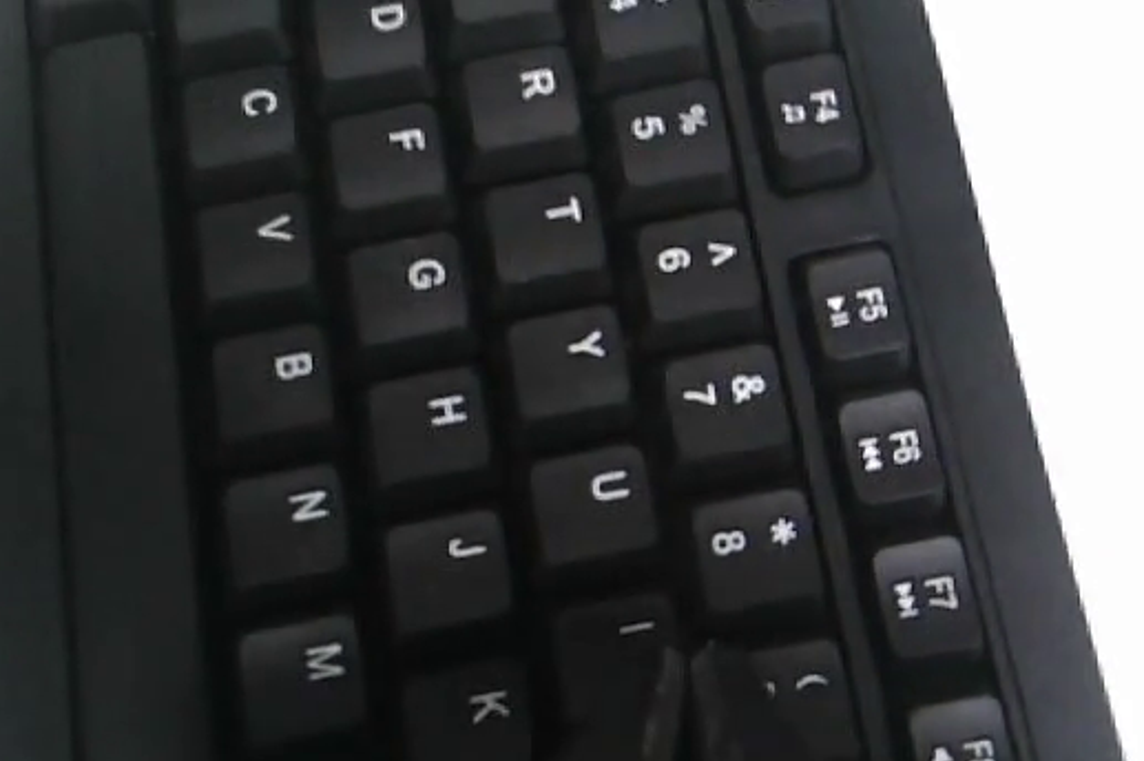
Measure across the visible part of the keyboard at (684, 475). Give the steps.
True size ~ 12.4 cm
Endpoints: (64, 523), (1033, 449)
Size in pixels = sqrt((1033 - 64)**2 + (523 - 449)**2) = 972 px
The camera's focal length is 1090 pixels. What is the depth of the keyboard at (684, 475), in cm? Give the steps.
Depth = focal length * true size / size in pixels = 1090 * 12.4 / 972 = 13.9 cm
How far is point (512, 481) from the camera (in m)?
0.14
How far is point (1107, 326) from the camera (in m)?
0.17
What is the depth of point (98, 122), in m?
0.15
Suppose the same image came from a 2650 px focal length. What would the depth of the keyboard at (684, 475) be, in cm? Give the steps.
Depth = focal length * true size / size in pixels = 2650 * 12.4 / 972 = 33.8 cm
